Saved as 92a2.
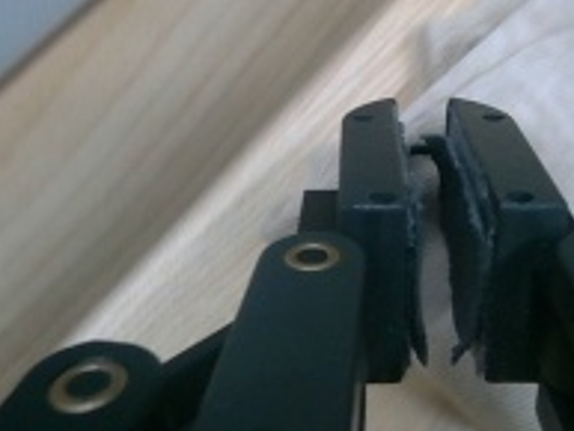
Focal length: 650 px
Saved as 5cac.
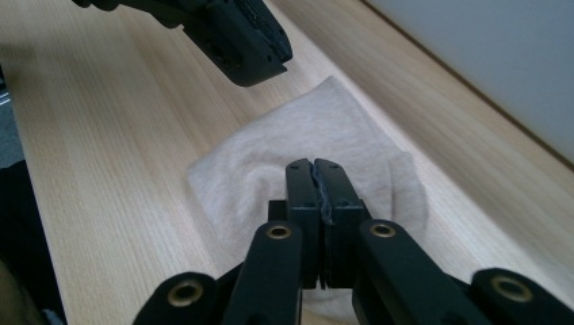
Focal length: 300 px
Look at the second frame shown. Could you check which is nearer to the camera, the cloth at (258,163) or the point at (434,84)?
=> the cloth at (258,163)
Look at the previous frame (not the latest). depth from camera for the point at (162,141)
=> roughly 131mm
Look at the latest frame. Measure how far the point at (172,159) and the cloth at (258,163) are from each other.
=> roughly 53mm
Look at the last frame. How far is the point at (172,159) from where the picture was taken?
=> roughly 154mm
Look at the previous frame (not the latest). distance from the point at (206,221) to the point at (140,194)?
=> roughly 14mm
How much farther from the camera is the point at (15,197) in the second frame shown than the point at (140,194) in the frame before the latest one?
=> 104mm
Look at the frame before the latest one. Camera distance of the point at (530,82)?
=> roughly 114mm
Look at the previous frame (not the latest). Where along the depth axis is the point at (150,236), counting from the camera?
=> roughly 128mm
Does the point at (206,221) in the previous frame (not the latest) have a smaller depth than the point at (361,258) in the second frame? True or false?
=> false
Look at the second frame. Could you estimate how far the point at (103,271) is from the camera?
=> roughly 133mm
